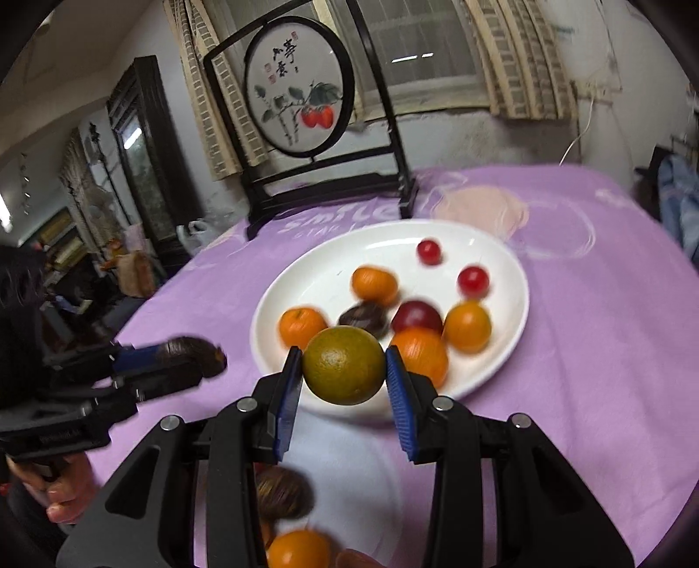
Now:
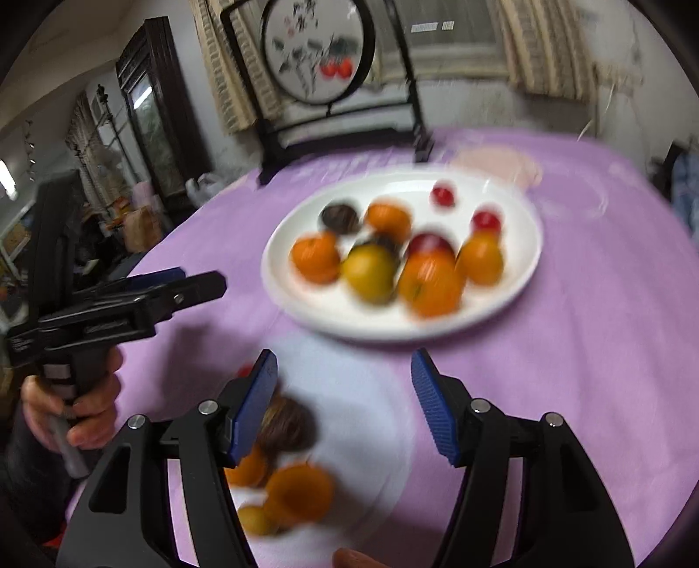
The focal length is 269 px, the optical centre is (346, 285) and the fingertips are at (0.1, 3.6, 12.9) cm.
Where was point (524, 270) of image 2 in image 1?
[514, 329]
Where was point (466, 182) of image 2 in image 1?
[451, 235]
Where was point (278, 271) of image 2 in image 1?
[266, 345]
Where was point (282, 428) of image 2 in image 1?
[281, 498]
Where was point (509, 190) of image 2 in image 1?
[494, 240]
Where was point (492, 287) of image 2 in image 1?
[481, 353]
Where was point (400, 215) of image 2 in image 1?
[386, 279]
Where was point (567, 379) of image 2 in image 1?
[556, 432]
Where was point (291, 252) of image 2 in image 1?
[279, 323]
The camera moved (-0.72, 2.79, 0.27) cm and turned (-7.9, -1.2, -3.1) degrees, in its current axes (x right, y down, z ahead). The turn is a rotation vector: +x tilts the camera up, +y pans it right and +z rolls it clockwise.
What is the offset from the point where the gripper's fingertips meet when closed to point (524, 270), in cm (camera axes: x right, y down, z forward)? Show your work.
Same point in image 1: (514, 329)
Lens distortion: too large to triangulate
Depth ≈ 15.2 cm
Right of the camera ≈ 12.0 cm
Down from the camera ≈ -1.0 cm
From the fingertips = (right, down, depth) - fingertips = (12.0, -1.0, 15.2) - (0.1, 3.6, 12.9) = (11.9, -4.6, 2.3) cm
Would closing now pinch that exact spot? no
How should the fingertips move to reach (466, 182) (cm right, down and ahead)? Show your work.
Same point in image 1: (451, 235)
Lens distortion: too large to triangulate
Depth ≈ 27.3 cm
Right of the camera ≈ 13.9 cm
Down from the camera ≈ -11.9 cm
From the fingertips = (right, down, depth) - fingertips = (13.9, -11.9, 27.3) - (0.1, 3.6, 12.9) = (13.8, -15.5, 14.4) cm
Would closing now pinch that exact spot? no
